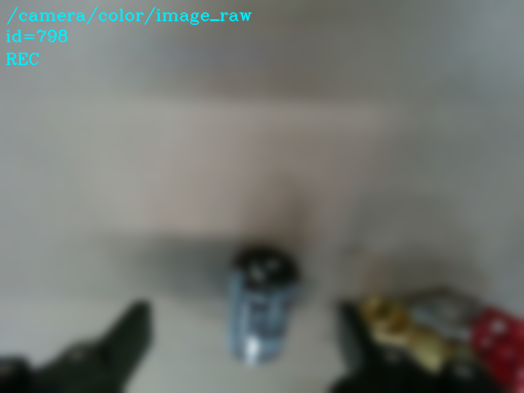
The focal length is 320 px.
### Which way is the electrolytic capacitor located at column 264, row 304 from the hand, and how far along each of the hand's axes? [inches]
right: 0.4 inches, up: 0.9 inches, back: 1.3 inches

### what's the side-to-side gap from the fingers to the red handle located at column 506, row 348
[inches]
right: 4.4 inches

